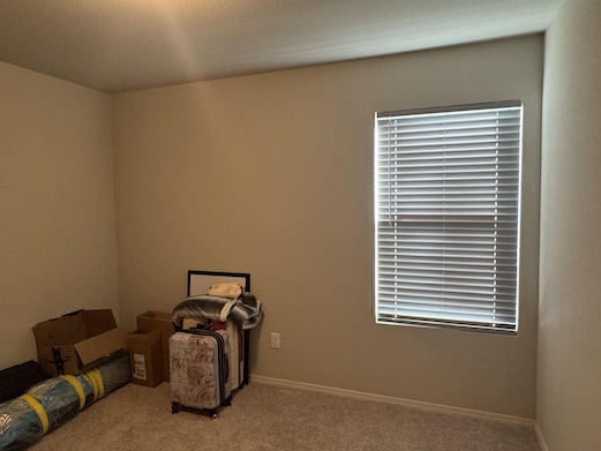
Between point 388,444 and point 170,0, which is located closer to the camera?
point 170,0

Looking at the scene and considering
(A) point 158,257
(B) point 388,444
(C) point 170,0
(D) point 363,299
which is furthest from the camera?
(A) point 158,257

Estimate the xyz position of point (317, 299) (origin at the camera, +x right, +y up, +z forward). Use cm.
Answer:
(13, -57, 306)

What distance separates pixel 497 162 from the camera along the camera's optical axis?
8.56 ft

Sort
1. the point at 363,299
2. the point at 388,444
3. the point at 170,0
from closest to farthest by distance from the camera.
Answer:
the point at 170,0, the point at 388,444, the point at 363,299

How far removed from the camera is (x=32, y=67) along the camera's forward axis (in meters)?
2.78

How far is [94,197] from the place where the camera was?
344 cm

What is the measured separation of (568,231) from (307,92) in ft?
6.18

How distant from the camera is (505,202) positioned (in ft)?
8.60

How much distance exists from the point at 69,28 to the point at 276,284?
7.24 feet

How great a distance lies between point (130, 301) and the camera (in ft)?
12.1

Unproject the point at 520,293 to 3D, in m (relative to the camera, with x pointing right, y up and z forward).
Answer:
(1.41, -0.44, 2.61)

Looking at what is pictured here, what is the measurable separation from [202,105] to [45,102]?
1223mm

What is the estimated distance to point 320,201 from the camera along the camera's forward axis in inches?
118

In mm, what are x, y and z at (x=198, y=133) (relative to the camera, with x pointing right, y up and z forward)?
(-872, 790, 3280)

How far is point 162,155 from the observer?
3.42m

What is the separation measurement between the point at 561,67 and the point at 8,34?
10.1ft

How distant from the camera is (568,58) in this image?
78.5 inches

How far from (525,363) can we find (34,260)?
3.59 metres

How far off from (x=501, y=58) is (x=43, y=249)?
3.56m

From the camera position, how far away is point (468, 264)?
2720mm

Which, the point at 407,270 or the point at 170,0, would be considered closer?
the point at 170,0

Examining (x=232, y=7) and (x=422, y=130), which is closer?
(x=232, y=7)
